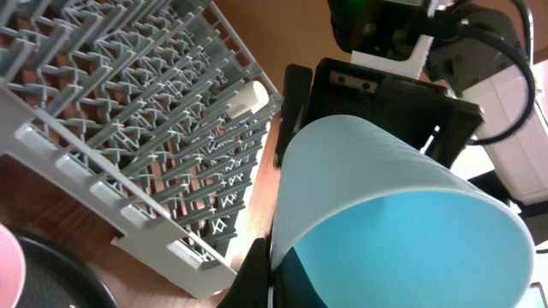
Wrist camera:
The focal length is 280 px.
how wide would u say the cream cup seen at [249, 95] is 5.7 centimeters.
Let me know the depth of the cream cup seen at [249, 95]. 60.0 centimeters.
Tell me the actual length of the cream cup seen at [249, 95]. 10.0 centimeters.
